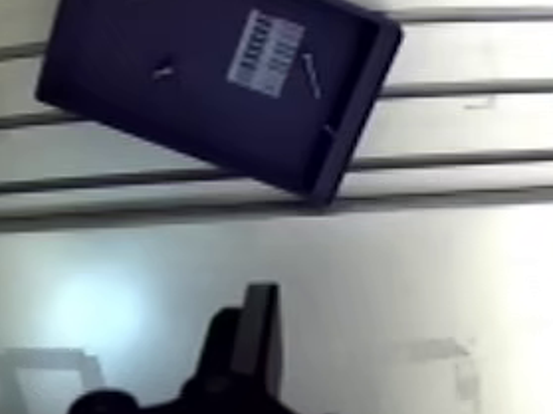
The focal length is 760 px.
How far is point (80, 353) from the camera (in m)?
0.57
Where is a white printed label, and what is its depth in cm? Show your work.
Pixel: (270, 38)
Edge pixels: (252, 90), (278, 19)
Span in the image = √((278 − 252)² + (90 − 19)²) = 76 px
Physical span ≈ 4.9 cm
Distance = focal length × physical span ÷ span in the image = 760 × 4.9 ÷ 76 = 49.0 cm
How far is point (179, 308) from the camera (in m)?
0.55
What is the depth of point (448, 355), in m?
0.57
